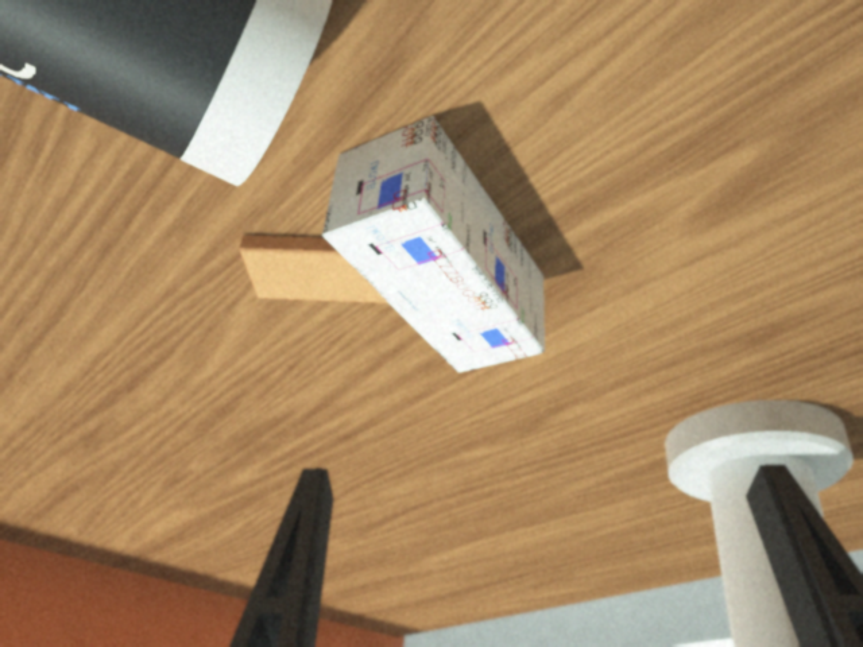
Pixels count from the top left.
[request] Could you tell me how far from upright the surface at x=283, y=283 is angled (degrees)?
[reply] 90
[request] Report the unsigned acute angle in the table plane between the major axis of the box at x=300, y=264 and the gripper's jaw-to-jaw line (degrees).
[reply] 0
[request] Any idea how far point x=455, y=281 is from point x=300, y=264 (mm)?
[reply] 75
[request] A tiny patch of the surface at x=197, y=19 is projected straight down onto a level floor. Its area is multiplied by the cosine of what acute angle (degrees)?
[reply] 45
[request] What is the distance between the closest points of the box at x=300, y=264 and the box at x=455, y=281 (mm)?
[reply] 6
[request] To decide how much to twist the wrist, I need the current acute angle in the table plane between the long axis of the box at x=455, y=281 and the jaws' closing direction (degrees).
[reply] 62
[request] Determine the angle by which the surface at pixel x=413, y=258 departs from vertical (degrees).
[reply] 90
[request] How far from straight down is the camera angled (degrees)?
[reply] 55
